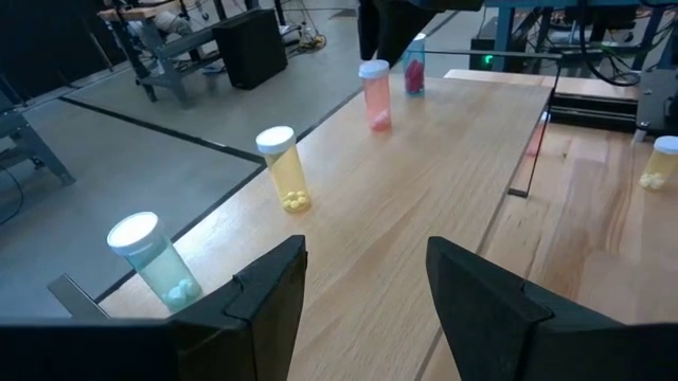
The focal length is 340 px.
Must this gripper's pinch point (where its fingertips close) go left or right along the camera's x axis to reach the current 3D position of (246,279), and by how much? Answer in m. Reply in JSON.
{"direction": "left", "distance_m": 0.030}

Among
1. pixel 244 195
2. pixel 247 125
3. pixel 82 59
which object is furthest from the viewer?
pixel 82 59

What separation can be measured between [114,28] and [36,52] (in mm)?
1153

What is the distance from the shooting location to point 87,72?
3877 millimetres

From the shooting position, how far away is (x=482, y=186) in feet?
0.827

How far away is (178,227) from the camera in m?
1.822

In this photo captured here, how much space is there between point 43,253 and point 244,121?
59.12 inches

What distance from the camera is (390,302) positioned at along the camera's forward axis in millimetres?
192

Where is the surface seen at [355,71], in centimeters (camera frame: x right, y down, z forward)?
(12.9, -111.1, 312.2)

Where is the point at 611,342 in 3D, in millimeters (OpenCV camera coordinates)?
(36, 20, 45)

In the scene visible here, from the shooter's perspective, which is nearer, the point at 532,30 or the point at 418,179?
the point at 418,179

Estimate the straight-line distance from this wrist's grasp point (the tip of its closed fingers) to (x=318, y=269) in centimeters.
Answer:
11.5

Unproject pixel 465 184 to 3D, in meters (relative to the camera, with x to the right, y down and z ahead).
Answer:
(0.093, -0.006, 0.257)

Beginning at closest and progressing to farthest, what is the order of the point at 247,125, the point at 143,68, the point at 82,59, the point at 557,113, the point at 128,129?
the point at 557,113, the point at 247,125, the point at 128,129, the point at 143,68, the point at 82,59

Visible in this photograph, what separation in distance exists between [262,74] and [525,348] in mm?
3481

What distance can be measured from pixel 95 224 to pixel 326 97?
1806 mm

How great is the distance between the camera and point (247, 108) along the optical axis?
2892mm

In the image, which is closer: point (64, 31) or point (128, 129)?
point (128, 129)

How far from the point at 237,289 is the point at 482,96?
13.95 inches

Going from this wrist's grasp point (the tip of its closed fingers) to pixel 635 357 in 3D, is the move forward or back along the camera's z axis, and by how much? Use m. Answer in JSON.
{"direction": "back", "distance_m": 0.068}

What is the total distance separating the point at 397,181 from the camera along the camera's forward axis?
0.893 ft

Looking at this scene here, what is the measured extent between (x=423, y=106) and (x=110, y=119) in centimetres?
368.6

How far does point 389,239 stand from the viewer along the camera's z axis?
0.746 feet

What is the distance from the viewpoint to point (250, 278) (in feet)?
0.242

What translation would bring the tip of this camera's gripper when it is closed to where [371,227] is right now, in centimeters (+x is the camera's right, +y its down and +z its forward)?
(1.1, 0.4, 12.9)

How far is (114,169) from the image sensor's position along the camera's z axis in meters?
2.439
